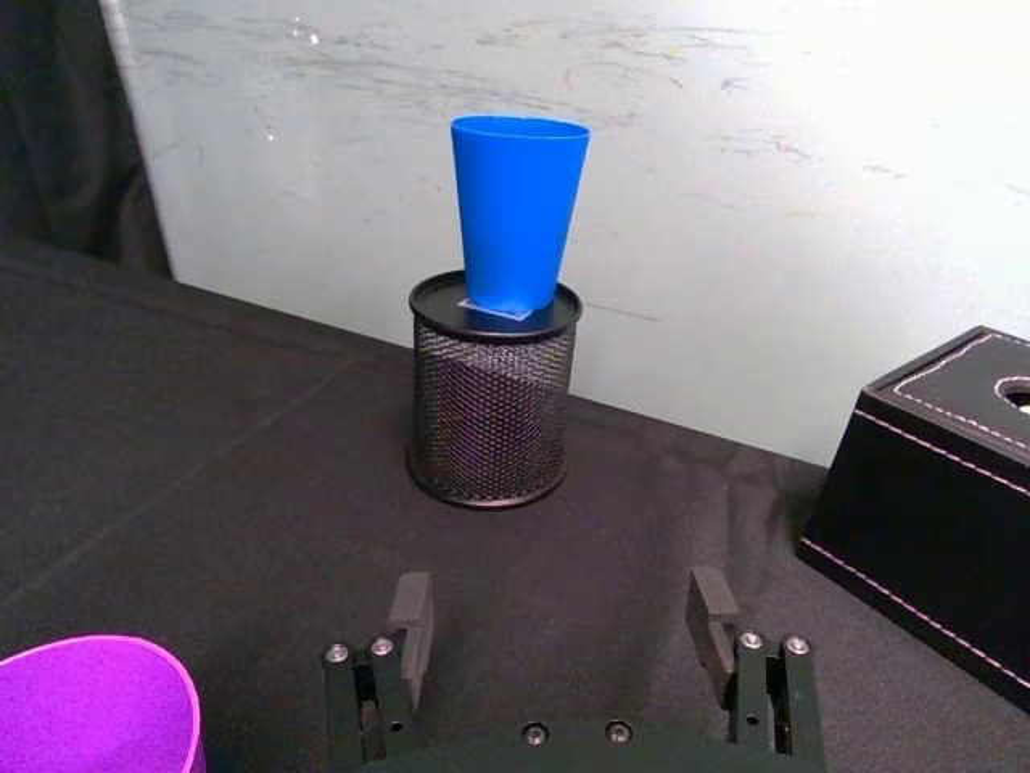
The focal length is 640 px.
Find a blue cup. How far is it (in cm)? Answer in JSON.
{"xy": [517, 165], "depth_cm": 25.5}
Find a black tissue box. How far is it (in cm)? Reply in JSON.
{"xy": [918, 527], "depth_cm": 25.4}
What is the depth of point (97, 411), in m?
0.373
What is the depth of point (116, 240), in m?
0.871
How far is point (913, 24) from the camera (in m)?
0.458
